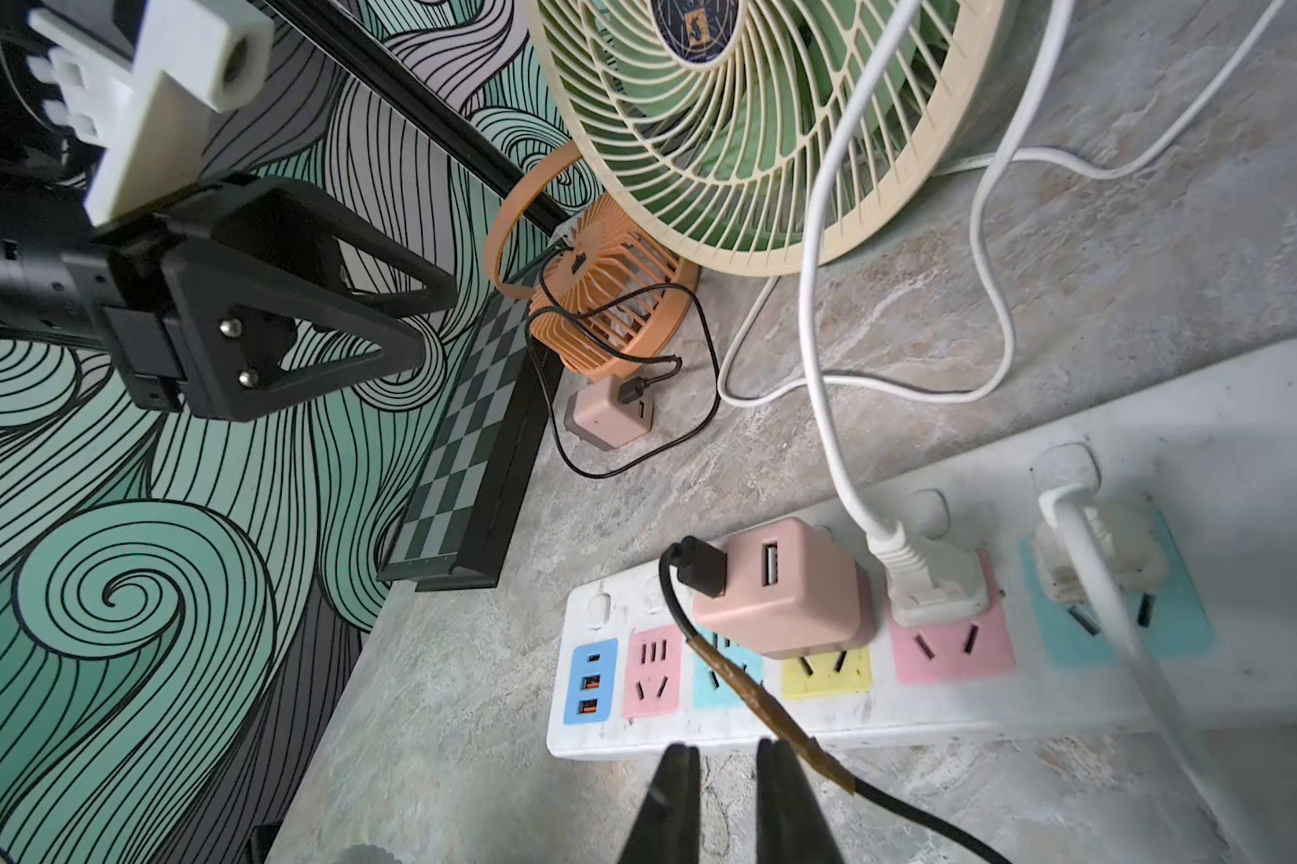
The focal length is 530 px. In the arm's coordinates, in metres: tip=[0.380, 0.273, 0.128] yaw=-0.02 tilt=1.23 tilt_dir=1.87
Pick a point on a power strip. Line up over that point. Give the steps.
Power strip: pixel (1254, 456)
Going straight down, the gripper lands at: (951, 820)
Gap right in the image ~ 0.103 m
Gap up in the image ~ 0.066 m
Image right, in the arm's axes = (cos(yaw), sin(yaw)) = (cos(-0.02), sin(-0.02)) = (1.000, -0.020)
Image up, in the arm's axes = (-sin(yaw), cos(yaw)) = (0.020, 1.000)
Move = gap right * image right + gap up * image up = 0.103 * (1.000, -0.020) + 0.066 * (0.020, 1.000) = (0.104, 0.064) m
Goal = tip + move = (0.380, 0.273) + (0.104, 0.064) = (0.484, 0.337) m
Distance to move = sqrt(0.104**2 + 0.064**2) = 0.122 m
Lined up before moving (within 0.02 m)? 0.122 >= 0.02, so no
